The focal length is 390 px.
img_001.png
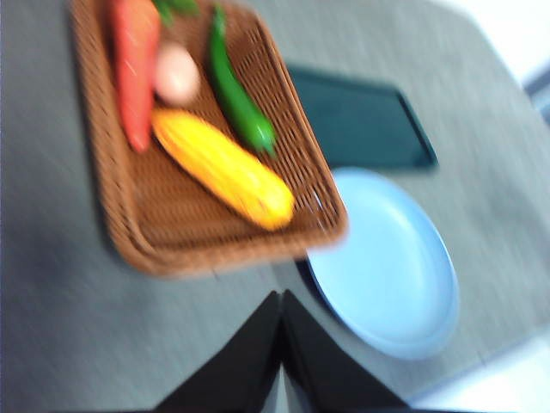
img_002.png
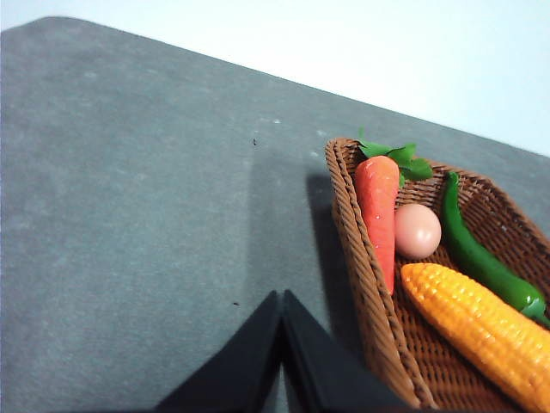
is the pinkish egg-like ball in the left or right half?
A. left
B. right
B
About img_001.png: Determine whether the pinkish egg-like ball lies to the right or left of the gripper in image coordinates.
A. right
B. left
B
